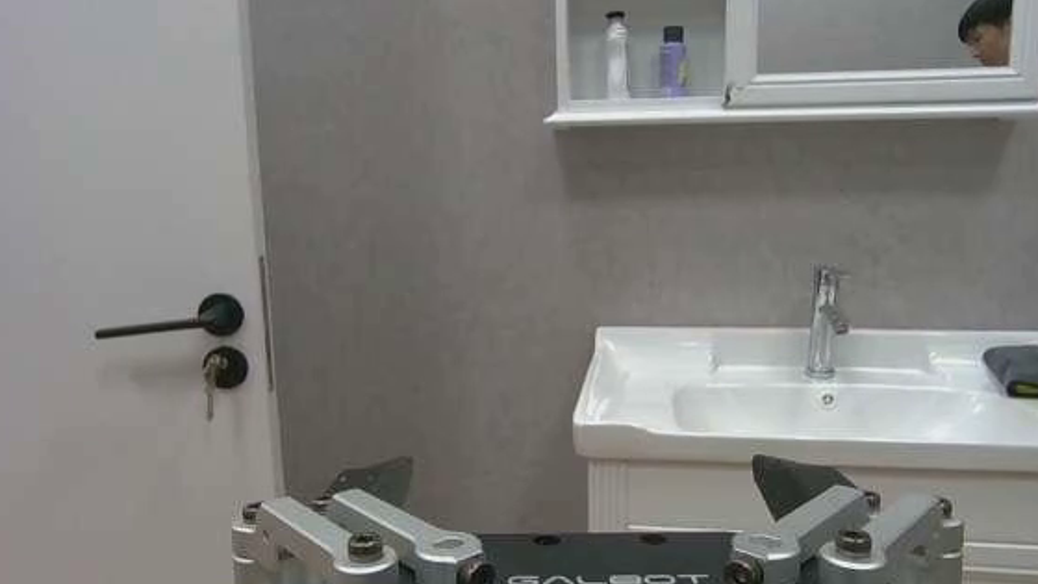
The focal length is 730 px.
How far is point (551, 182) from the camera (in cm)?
134.8
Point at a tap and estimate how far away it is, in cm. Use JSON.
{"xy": [829, 321], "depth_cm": 123.9}
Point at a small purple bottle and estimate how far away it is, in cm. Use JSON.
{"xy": [673, 52], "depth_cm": 121.5}
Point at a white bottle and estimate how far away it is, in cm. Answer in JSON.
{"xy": [620, 34], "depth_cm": 122.3}
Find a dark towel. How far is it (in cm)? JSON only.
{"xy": [1027, 371], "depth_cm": 112.9}
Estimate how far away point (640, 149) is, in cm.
131.6
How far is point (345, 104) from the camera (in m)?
1.375
